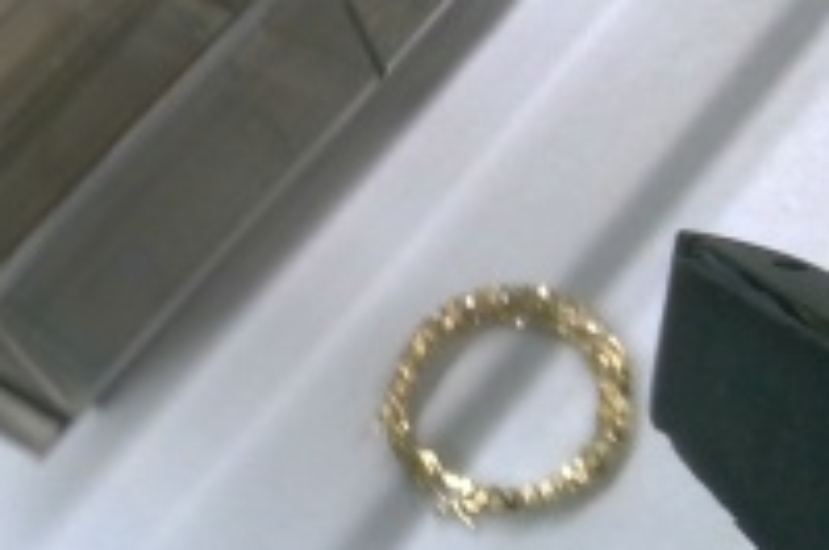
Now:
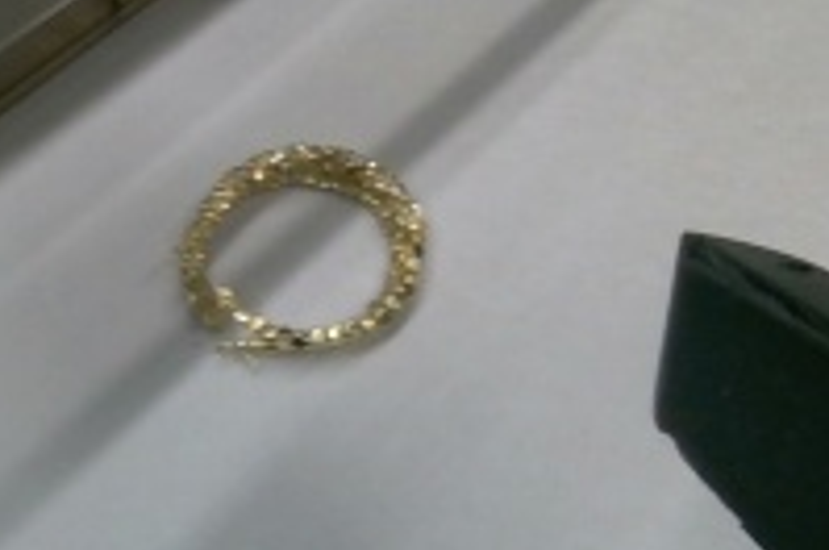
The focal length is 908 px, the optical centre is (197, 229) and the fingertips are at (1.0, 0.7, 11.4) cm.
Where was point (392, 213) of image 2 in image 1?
[593, 349]
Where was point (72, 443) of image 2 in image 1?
out of view
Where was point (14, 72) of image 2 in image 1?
[210, 241]
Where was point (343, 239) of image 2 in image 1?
[548, 379]
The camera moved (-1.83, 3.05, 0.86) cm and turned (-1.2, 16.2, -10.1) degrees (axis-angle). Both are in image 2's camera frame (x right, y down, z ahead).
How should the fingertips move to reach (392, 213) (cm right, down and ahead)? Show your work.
Same point in image 1: (593, 349)
Lens distortion: small
Corrected for the turn = (593, 349) rotated by (1.2, -16.2, 10.1) degrees = (292, 363)
Disparity in y = 363 - 213 = 150 px
Pixels from centre = 363 - 229 = 134 px
Depth = (focal length * move down - pixels from centre * move ahead) / disparity = (908 * 3.05 - 134 * 0.86) / 150 = (2769.4 - 115.24) / 150 = 2654.16 / 150 = 17.7 cm
Right of the camera = (x - centre x) * depth / focal length = (392 - 197) * 17.7 / 908 = 3.8 cm
Down from the camera = (y - centre y) * depth / focal length = (213 - 229) * 17.7 / 908 = -0.3 cm
From the fingertips = (right, down, depth) - fingertips = (3.8, -0.3, 17.7) - (1.0, 0.7, 11.4) = (2.8, -1.0, 6.3) cm
If I closed now, would that point be between the fingertips? no
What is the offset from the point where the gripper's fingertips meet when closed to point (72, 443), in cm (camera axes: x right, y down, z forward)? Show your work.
Same point in image 1: out of view, so can't triangulate
Depth ~ 16.5 cm
Right of the camera = (x - centre x) * depth / focal length = (72 - 197) * 16.5 / 908 = -2.3 cm
Down from the camera = (y - centre y) * depth / focal length = (443 - 229) * 16.5 / 908 = 3.9 cm
From the fingertips = (right, down, depth) - fingertips = (-2.3, 3.9, 16.5) - (1.0, 0.7, 11.4) = (-3.3, 3.2, 5.1) cm
If I closed now, would that point be between the fingertips? no
